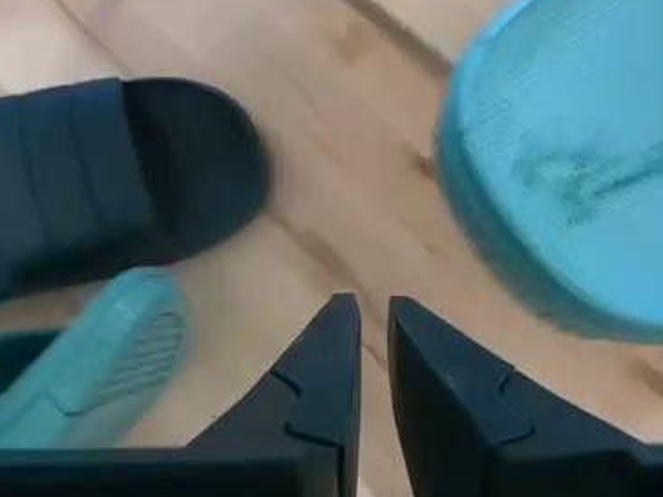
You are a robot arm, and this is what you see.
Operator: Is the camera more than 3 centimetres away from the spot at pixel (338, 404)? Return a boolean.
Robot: True
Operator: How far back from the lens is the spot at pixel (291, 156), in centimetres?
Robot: Approximately 30.8 centimetres.
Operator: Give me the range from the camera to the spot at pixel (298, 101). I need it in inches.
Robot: Approximately 12.3 inches.
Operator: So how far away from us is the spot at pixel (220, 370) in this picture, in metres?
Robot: Approximately 0.291 metres.
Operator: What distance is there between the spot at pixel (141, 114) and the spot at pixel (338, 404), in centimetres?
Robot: Approximately 26.0 centimetres.
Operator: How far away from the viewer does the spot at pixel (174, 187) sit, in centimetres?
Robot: Approximately 28.5 centimetres.
